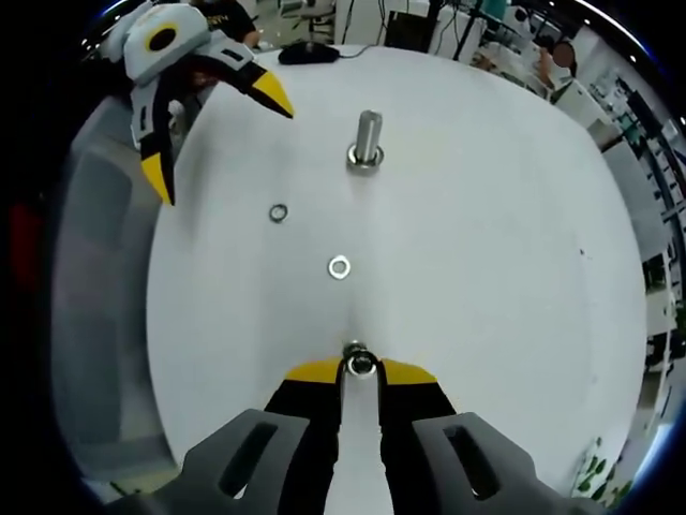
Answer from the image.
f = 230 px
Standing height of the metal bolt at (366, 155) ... 7 cm
